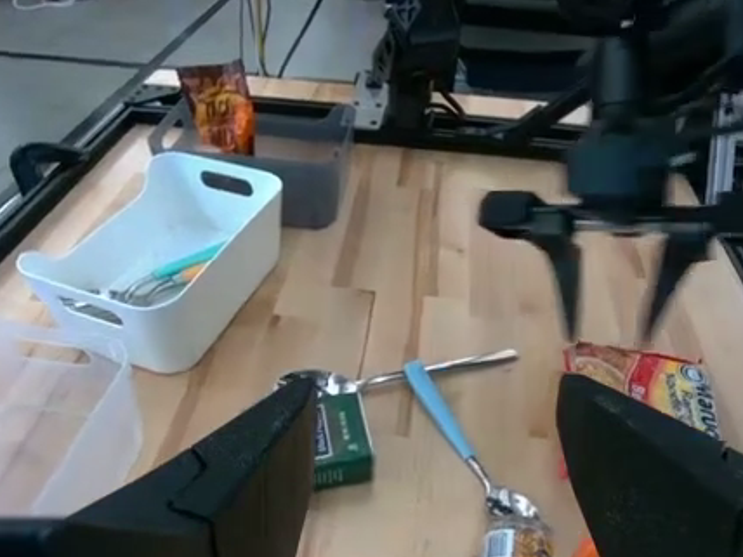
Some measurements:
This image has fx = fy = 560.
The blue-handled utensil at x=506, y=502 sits twenty-nine centimetres from the gripper's fingertips.
